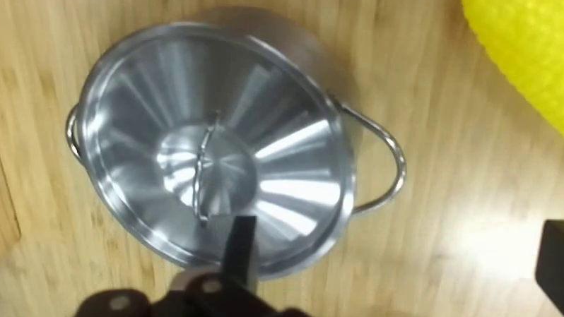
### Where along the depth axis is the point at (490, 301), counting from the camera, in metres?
0.286 metres

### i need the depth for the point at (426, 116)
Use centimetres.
24.5 centimetres

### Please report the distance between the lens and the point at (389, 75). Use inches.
9.5 inches

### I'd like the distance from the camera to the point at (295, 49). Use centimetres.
20.1 centimetres

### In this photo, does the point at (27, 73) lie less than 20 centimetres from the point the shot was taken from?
No

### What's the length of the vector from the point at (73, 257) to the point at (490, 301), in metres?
0.276 metres

